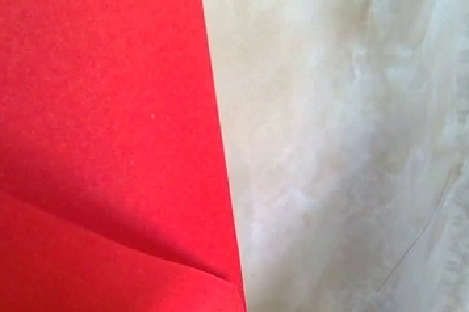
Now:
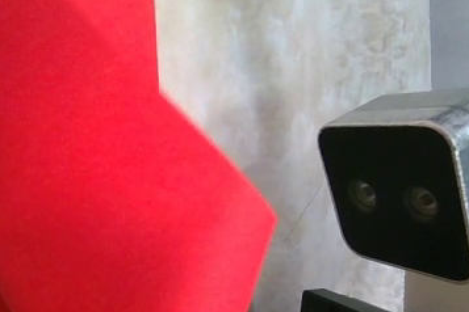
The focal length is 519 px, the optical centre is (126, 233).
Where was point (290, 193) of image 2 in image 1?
[393, 236]
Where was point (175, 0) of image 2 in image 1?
[298, 46]
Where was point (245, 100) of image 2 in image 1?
[356, 142]
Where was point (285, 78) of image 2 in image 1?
[405, 113]
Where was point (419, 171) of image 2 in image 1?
out of view
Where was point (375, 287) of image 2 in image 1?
out of view
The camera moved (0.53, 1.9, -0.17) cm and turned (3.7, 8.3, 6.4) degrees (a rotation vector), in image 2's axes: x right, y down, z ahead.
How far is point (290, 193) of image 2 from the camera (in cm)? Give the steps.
Same point in image 1: (393, 236)
Lens distortion: small
With the camera's turn undone = (393, 236) rotated by (-3.7, -8.3, -6.4) degrees = (305, 244)
Shift in y = 244 − 193 = 51 px
Pixels from centre = 244 − 233 = 11 px
Depth = (focal length × move down − pixels from centre × move ahead) / shift = (519 × 1.9 − 11 × (-0.17)) / 51 = (986.1 − (-1.87)) / 51 = 987.97 / 51 = 19.4 cm
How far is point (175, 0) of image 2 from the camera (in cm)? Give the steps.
Same point in image 1: (298, 46)
Lens distortion: small
With the camera's turn undone = (298, 46) rotated by (-3.7, -8.3, -6.4) degrees = (197, 76)
Shift in y = 76 − 0 = 76 px
Pixels from centre = 76 − 233 = -157 px
Depth = (focal length × move down − pixels from centre × move ahead) / shift = (519 × 1.9 − (-157) × (-0.17)) / 76 = (986.1 − 26.69) / 76 = 959.41 / 76 = 12.6 cm
